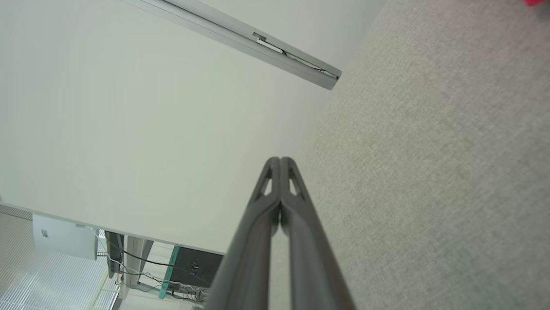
Operator: How far from the camera would you say pixel (186, 132) is?
Robot: 76.8 centimetres
Operator: How far from the camera would you say pixel (381, 204) is?
Robot: 18.7 centimetres
Operator: How far from the camera would you say pixel (437, 198) is?
Robot: 14.6 centimetres
Operator: How far from the camera would you say pixel (126, 11) is?
Robot: 55.4 centimetres
Operator: How far from the camera would you say pixel (342, 106) is?
Robot: 31.4 centimetres
Operator: How far from the camera would you say pixel (140, 97) is?
Robot: 69.2 centimetres
Operator: Work out how far pixel (253, 14) is from the camera's viewpoint.
Robot: 56.2 centimetres
Operator: How distant is pixel (140, 97) from pixel (126, 11)?
Robot: 22.4 centimetres
